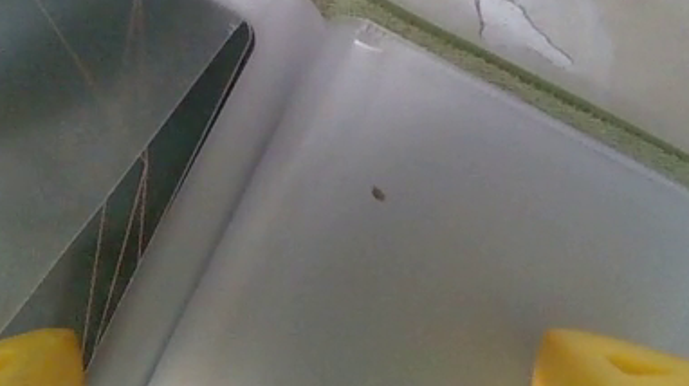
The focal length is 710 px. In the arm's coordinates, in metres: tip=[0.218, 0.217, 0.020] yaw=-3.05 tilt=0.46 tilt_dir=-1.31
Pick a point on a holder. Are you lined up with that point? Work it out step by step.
Holder: at (486, 235)
Spot straight below the gripper: (313, 347)
Offset right in the image: about 0.025 m
Offset up in the image: about 0.016 m
Image right, in the arm's axes = (cos(yaw), sin(yaw)) = (cos(-3.05), sin(-3.05)) = (-0.996, -0.091)
Image up, in the arm's axes = (-sin(yaw), cos(yaw)) = (0.091, -0.996)
Move = offset right * image right + offset up * image up = 0.025 * (-0.996, -0.091) + 0.016 * (0.091, -0.996) = (-0.023, -0.018) m
Target = tip + move = (0.218, 0.217) + (-0.023, -0.018) = (0.195, 0.199) m
Distance to move = sqrt((-0.023)^2 + (-0.018)^2) = 0.029 m
Lined up (within 0.02 m)? 0.029 >= 0.02, so no
